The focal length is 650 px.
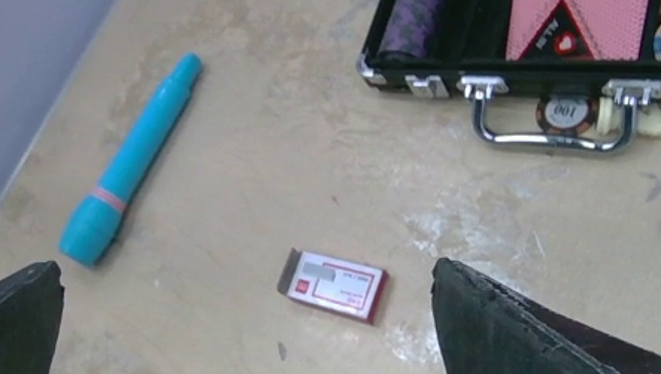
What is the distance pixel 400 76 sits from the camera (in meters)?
0.503

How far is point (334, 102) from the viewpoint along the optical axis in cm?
56.4

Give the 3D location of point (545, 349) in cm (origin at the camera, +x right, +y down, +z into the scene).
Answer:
(3.1, 2.3, 9.7)

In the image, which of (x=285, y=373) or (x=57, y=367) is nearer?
(x=285, y=373)

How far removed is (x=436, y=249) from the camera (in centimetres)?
46.8

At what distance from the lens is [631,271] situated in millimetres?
410

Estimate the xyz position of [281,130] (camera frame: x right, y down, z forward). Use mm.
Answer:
(-45, -50, 576)

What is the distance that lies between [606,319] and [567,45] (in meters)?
0.188

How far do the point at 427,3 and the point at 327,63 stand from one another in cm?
11.0

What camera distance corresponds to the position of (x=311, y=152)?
21.67 inches

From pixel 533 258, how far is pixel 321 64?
259 millimetres

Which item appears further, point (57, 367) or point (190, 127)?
point (190, 127)

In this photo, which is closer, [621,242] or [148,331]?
[621,242]

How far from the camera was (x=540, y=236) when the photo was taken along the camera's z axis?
442 millimetres

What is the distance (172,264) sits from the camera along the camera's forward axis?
565 mm

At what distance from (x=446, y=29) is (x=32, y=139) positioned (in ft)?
1.804

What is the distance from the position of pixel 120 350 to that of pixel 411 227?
0.902ft

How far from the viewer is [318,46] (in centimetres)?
60.1

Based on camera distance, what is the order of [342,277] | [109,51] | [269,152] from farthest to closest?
1. [109,51]
2. [269,152]
3. [342,277]

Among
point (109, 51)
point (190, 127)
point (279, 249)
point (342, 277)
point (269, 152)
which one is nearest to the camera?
point (342, 277)

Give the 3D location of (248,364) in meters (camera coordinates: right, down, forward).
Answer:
(-0.063, 0.136, 0.490)

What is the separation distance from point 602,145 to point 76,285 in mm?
466

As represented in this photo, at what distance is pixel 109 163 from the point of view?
66.0cm
